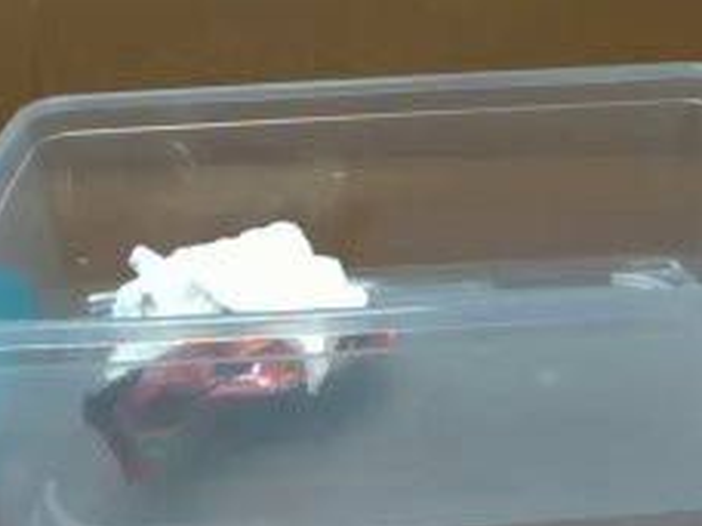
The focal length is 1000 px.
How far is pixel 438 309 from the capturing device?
282mm

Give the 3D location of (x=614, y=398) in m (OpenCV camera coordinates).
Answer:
(0.080, 0.041, 0.311)

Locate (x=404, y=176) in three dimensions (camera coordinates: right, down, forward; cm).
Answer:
(2.4, -4.0, 46.0)

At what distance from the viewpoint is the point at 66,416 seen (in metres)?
0.299

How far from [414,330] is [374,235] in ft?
0.625

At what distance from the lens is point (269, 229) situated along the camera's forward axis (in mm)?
443

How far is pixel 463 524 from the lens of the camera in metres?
0.336

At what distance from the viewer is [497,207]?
1.541ft

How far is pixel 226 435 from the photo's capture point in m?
0.308

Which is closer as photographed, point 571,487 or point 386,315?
point 386,315

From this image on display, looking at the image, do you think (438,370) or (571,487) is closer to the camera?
(438,370)

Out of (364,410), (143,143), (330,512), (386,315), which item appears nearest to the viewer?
(386,315)

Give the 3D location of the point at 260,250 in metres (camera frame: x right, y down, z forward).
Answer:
(-0.040, -0.006, 0.432)

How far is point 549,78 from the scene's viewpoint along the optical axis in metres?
0.442

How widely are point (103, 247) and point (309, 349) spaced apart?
19.7 centimetres

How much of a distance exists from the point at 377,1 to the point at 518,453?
0.336 meters

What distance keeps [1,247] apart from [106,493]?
100 millimetres

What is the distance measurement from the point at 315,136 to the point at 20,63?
0.244 metres

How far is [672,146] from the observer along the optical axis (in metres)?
0.452

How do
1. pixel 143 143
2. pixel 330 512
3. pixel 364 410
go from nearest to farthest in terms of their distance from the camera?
pixel 364 410
pixel 330 512
pixel 143 143

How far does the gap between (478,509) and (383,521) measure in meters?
0.031

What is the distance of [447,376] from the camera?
29.8cm

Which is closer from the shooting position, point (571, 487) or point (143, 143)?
point (571, 487)
